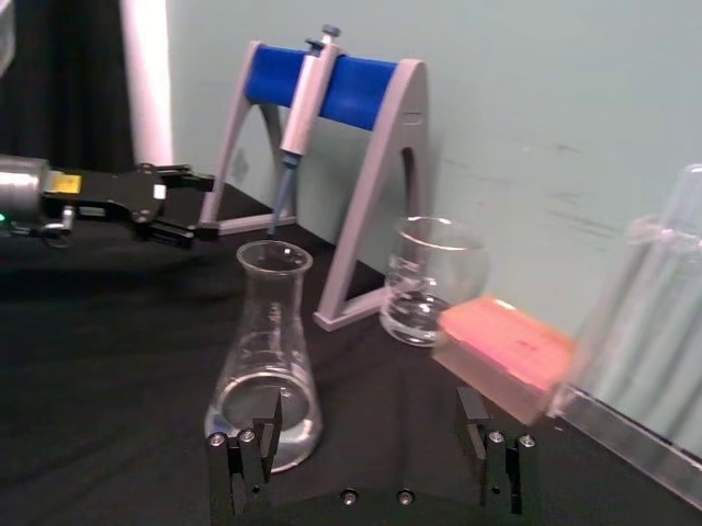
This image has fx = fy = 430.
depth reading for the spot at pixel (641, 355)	0.382m
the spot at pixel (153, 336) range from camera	0.413m
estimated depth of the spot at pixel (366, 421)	0.355m
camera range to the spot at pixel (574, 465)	0.340m
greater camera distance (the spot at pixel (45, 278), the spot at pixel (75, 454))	the spot at pixel (45, 278)
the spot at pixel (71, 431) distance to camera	0.305m
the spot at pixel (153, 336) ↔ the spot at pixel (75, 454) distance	0.137m
